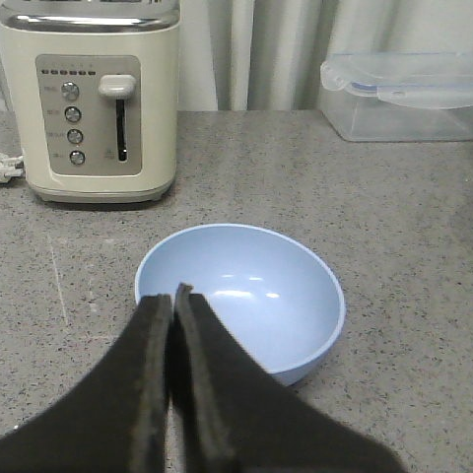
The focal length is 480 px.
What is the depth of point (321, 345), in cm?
30.1
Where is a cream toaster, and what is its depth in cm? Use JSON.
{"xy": [89, 100], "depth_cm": 40.2}
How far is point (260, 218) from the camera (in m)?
0.471
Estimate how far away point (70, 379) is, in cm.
31.8
